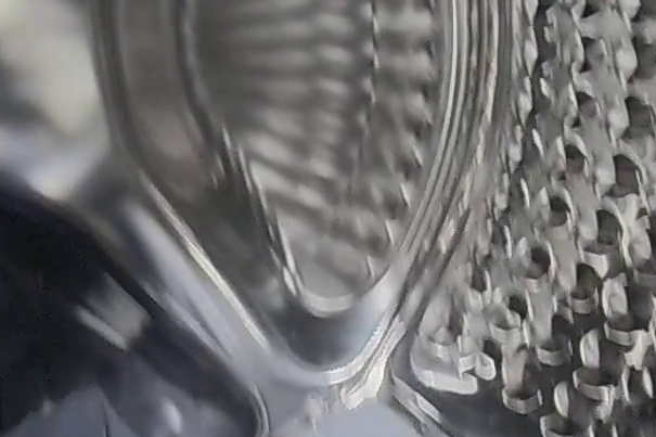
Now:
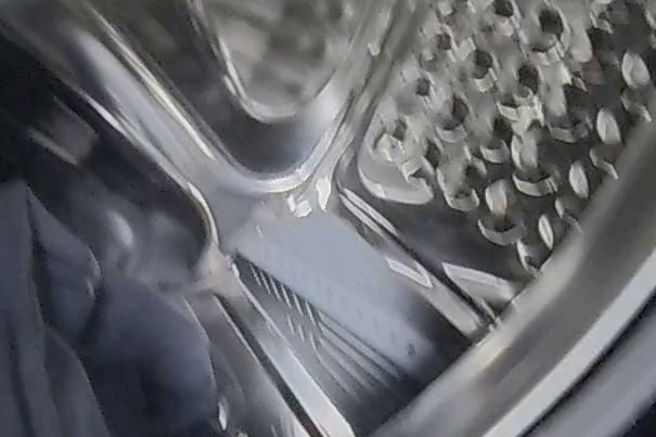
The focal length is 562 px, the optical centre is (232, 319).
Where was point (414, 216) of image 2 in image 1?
[465, 407]
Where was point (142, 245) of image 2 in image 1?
[190, 433]
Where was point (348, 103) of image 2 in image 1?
[402, 295]
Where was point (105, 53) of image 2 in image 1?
[167, 241]
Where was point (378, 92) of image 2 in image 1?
[433, 285]
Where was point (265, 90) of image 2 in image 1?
[320, 281]
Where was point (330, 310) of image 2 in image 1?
out of view
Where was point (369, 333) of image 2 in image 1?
out of view
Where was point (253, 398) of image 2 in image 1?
out of view
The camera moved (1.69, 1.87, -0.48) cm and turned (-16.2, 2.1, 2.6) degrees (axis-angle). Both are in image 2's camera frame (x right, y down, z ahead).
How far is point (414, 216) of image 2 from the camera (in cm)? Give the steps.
In image 1: (465, 407)
Lens distortion: too large to triangulate
Estimated depth ≈ 27.8 cm
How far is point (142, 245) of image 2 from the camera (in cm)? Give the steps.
In image 1: (190, 433)
Lens distortion: small
Corrected for the turn = (190, 433) rotated by (16.2, -2.1, -2.6) degrees = (172, 275)
Shift in x = 172 − 142 = 30 px
Pixels from centre = 172 − 232 = -60 px
Depth = (focal length × move right − pixels from centre × move ahead) / shift = (562 × 1.69 − (-60) × (-0.48)) / 30 = (949.78 − 28.8) / 30 = 920.98 / 30 = 30.7 cm
